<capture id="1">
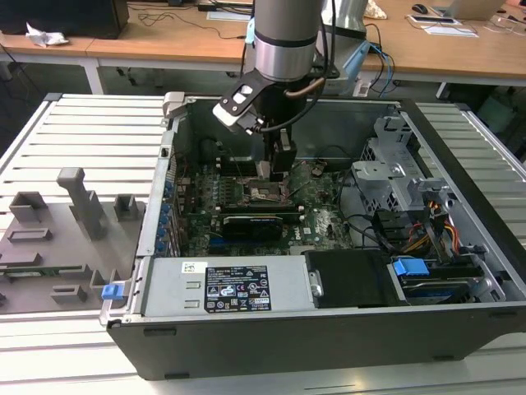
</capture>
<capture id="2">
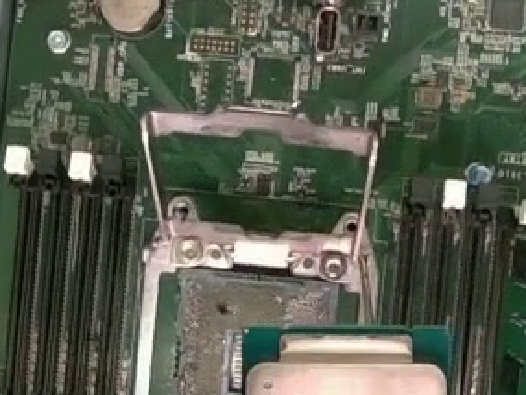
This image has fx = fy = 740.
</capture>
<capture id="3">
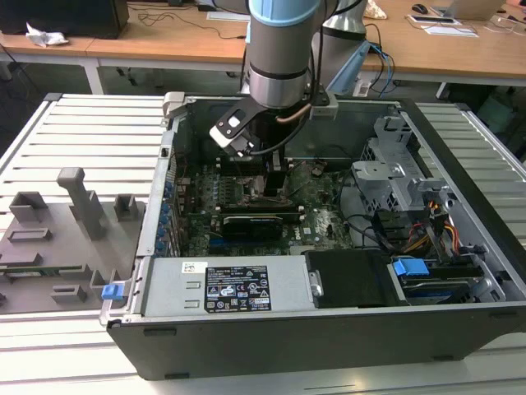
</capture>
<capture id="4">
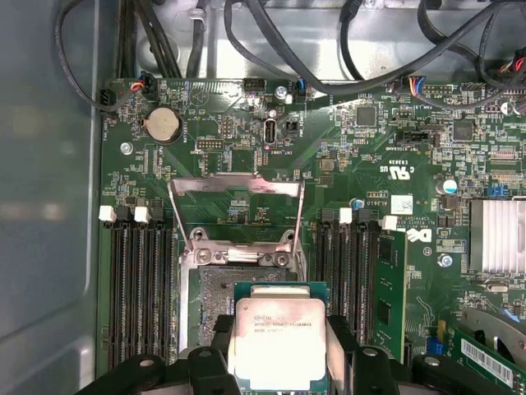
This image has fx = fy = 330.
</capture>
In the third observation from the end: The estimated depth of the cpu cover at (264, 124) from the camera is 24 centimeters.
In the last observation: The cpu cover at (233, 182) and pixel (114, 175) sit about 7 centimeters from each other.
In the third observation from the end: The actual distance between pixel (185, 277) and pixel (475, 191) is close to 9 centimeters.
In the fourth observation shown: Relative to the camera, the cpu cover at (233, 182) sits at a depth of 20 centimeters.
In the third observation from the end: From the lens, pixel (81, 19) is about 24 centimeters away.
